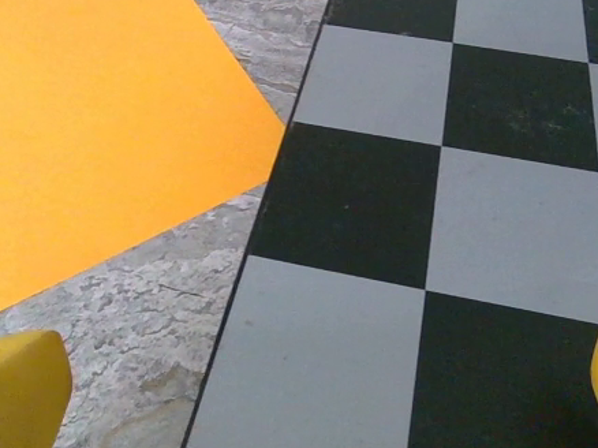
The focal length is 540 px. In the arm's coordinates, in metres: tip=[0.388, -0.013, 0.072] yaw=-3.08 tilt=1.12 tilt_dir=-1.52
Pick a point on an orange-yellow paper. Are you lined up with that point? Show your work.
Orange-yellow paper: at (74, 114)
Where the gripper would land if lowered straight down: (332, 377)
Offset right in the image: about -0.094 m
Offset up in the image: about 0.104 m
Image right, in the arm's axes = (cos(yaw), sin(yaw)) = (cos(-3.08), sin(-3.08)) = (-0.998, -0.062)
Image up, in the arm's axes = (-sin(yaw), cos(yaw)) = (0.062, -0.998)
Move = offset right * image right + offset up * image up = -0.094 * (-0.998, -0.062) + 0.104 * (0.062, -0.998) = (0.100, -0.098) m
Goal = tip + move = (0.388, -0.013) + (0.100, -0.098) = (0.488, -0.111) m
Distance to move = sqrt(0.100^2 + (-0.098)^2) = 0.140 m
Lined up (within 0.02 m)? 0.140 >= 0.02, so no
